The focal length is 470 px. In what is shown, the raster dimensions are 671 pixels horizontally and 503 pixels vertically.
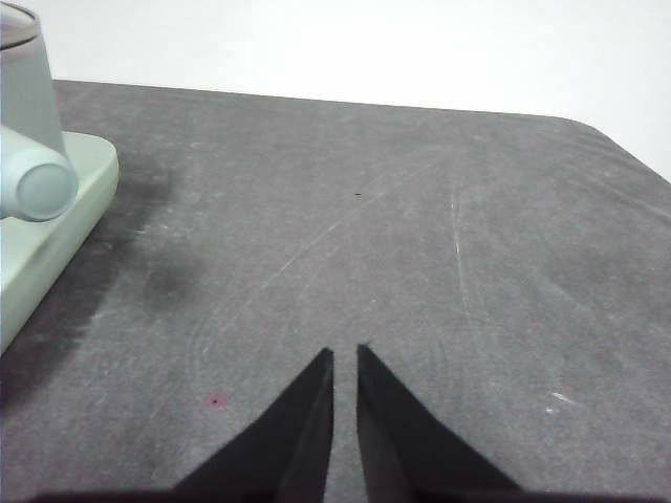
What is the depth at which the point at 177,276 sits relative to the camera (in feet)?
1.057

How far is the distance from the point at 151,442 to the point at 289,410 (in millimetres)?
166

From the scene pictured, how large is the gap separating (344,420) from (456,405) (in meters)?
0.063

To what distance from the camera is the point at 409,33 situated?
25.09 inches

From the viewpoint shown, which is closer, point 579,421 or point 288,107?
point 579,421

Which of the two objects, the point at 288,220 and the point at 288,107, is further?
the point at 288,107

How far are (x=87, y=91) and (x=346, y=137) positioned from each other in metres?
0.341

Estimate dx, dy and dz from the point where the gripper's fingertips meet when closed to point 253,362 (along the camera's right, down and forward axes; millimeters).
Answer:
(-52, 34, 144)

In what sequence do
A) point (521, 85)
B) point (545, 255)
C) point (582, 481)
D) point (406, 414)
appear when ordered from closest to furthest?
1. point (406, 414)
2. point (582, 481)
3. point (545, 255)
4. point (521, 85)

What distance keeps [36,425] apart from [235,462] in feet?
0.667

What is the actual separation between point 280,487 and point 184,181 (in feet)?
1.323

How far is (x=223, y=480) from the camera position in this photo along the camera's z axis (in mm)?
68

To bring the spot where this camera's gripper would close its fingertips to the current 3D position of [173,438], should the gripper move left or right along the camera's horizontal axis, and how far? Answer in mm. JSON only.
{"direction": "left", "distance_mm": 81}

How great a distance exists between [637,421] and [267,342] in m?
0.211

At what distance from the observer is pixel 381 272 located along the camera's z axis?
0.349m

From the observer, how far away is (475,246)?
1.283 feet

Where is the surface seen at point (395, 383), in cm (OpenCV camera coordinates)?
(1.1, 2.8, 10.0)

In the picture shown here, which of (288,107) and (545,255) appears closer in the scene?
(545,255)

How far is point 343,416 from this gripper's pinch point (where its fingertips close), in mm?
133

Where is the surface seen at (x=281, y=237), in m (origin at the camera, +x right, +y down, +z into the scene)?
(-0.050, -0.010, 0.374)

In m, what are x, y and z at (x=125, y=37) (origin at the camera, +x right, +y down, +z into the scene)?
(-0.285, -0.278, 0.620)

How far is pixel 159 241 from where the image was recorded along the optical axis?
354 mm

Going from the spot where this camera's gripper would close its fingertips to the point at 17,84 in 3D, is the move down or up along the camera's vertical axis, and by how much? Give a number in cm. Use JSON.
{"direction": "up", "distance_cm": 11.7}

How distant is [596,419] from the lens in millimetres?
258

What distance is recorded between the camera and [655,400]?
273mm

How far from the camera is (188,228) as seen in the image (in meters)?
0.371

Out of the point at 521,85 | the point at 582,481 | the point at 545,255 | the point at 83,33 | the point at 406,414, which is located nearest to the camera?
the point at 406,414
